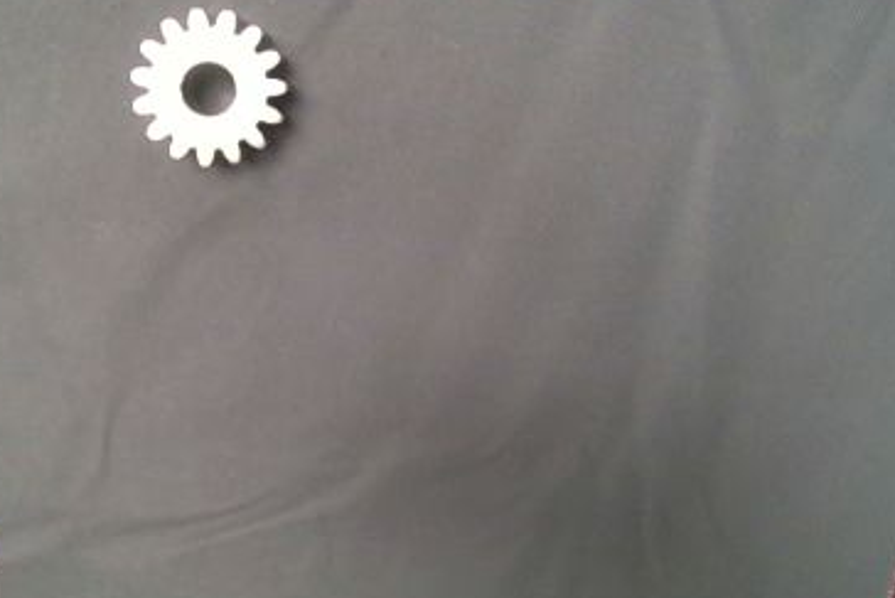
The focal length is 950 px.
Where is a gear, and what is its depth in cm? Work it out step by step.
Position in the image: (205, 50)
Edge pixels: (203, 10), (215, 155)
Span in pixels = √((215 − 203)² + (155 − 10)²) = 145 px
True span ≈ 3.8 cm
Distance from the camera = focal length × true span ÷ span in pixels = 950 × 3.8 ÷ 145 = 24.9 cm
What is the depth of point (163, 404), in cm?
30.2
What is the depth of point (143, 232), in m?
0.288
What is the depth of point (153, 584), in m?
0.317
